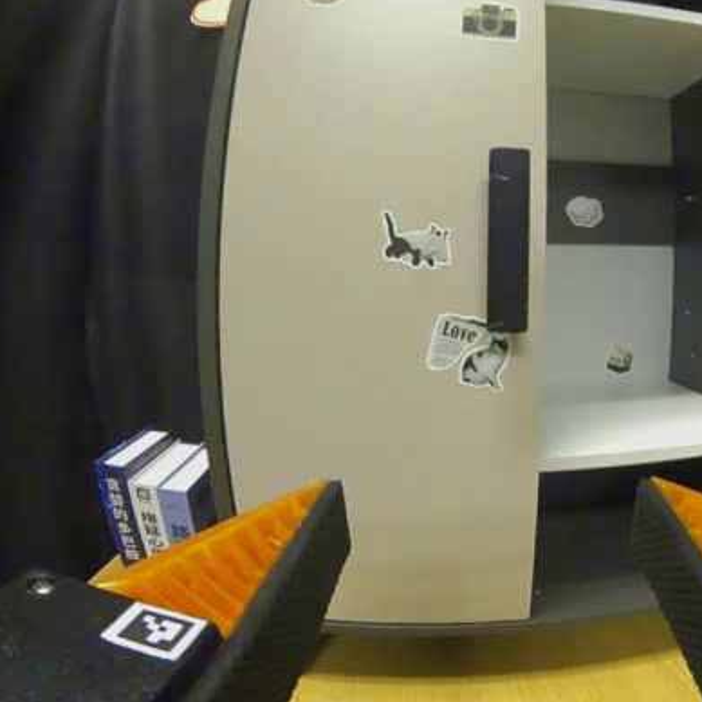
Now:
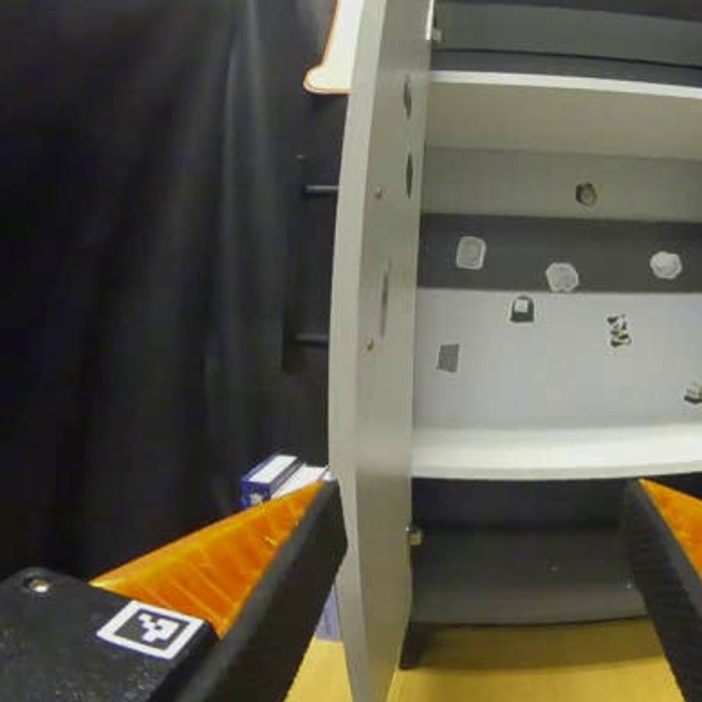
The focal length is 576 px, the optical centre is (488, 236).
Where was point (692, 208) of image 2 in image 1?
[616, 148]
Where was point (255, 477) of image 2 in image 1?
[112, 459]
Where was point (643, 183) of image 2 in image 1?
[560, 118]
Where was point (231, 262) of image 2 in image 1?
[114, 218]
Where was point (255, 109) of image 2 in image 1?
[141, 49]
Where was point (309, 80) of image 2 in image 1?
[197, 13]
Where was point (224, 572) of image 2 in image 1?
on the gripper
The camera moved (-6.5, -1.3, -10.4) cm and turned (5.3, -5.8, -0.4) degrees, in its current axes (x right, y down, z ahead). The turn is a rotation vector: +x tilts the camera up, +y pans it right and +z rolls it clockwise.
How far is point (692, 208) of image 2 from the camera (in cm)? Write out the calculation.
Match in image 1: (616, 148)
Lens distortion: too large to triangulate
Estimated depth ≈ 85.5 cm
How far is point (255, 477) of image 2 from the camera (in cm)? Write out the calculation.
Match in image 1: (112, 459)
Lens distortion: too large to triangulate
Estimated depth ≈ 59.7 cm
